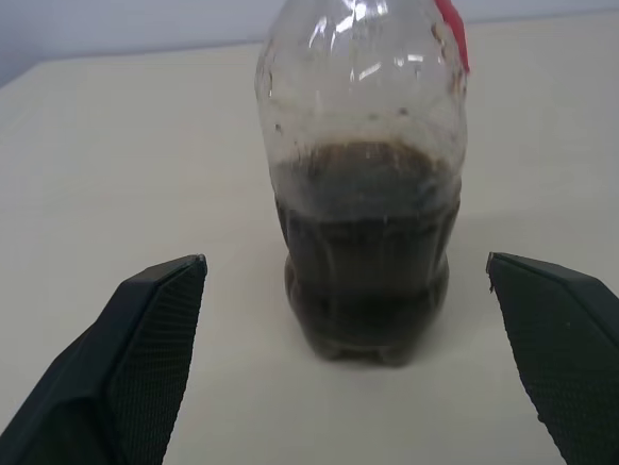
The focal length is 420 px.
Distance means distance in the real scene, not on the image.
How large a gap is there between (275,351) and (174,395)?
10.4cm

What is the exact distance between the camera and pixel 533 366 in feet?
0.265

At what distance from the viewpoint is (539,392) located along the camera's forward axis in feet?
0.257

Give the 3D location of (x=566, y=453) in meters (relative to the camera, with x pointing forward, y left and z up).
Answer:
(0.071, -0.044, -0.038)

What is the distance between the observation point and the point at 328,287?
0.156 meters

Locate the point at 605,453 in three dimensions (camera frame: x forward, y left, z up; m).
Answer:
(0.063, -0.045, -0.034)

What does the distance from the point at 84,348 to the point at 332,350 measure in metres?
0.126

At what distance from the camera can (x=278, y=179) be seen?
0.150m

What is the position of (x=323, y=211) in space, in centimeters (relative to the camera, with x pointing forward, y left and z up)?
(13.9, -0.4, 0.7)

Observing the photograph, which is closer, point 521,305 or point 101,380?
point 101,380

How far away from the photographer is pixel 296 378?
6.65 inches

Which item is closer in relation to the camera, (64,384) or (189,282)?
(64,384)

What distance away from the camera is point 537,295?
81 millimetres

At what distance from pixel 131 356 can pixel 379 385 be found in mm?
122

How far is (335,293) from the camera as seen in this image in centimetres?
15.6

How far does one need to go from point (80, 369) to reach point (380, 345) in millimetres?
127

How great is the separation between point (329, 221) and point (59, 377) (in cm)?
9.4

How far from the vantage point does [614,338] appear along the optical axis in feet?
0.205

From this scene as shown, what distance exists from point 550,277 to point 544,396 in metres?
0.022

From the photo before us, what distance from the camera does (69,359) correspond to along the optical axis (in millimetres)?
61
